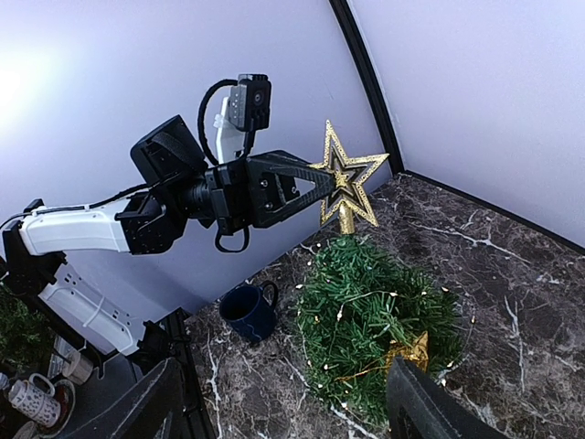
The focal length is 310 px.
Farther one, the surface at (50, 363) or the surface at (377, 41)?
Looks like the surface at (50, 363).

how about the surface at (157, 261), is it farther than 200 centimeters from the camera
no

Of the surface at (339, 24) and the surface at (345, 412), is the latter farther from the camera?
no

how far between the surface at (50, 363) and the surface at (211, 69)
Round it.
Roughly 106 centimeters.

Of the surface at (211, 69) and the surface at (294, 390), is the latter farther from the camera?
no

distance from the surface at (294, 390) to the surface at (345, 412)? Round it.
Straight line: 10 centimeters.

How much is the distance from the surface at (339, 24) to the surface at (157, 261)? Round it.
Best guess: 73 centimeters.

